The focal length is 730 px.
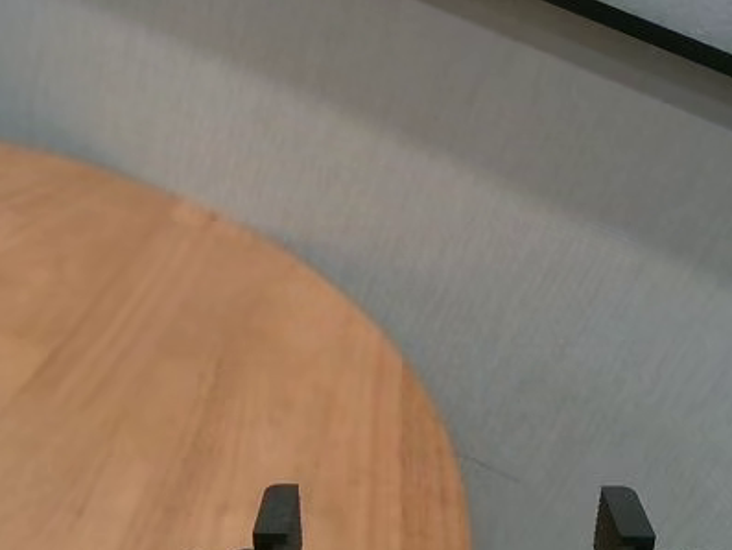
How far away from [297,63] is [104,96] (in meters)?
0.171

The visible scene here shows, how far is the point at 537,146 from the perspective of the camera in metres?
0.508

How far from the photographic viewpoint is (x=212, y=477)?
0.346 m

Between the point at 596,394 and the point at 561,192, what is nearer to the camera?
the point at 561,192

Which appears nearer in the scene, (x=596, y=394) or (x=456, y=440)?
(x=596, y=394)

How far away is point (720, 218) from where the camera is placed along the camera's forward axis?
0.484 metres

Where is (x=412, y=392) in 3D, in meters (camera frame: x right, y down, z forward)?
(0.030, 0.075, 0.461)

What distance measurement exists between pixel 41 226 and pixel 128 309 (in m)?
0.106

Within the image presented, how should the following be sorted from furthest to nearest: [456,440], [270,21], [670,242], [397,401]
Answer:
[456,440] > [270,21] > [670,242] > [397,401]

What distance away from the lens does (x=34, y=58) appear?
1.999 feet

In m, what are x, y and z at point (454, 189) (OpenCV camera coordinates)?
(0.066, -0.063, 0.538)

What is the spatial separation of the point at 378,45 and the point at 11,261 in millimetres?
280

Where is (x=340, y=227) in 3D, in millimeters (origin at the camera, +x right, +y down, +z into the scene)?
(-19, -36, 577)

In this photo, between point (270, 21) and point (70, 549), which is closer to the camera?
point (70, 549)

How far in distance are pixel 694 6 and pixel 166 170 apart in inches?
16.00

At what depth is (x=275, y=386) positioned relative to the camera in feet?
1.392

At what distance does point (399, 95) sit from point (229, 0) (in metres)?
0.142

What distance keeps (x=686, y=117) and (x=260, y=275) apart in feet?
1.020

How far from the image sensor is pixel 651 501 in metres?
0.572

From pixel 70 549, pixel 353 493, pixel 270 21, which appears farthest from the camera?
pixel 270 21

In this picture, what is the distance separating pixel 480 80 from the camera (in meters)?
0.506

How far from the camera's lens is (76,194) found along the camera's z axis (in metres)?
0.559

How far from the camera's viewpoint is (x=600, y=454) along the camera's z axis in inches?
22.55
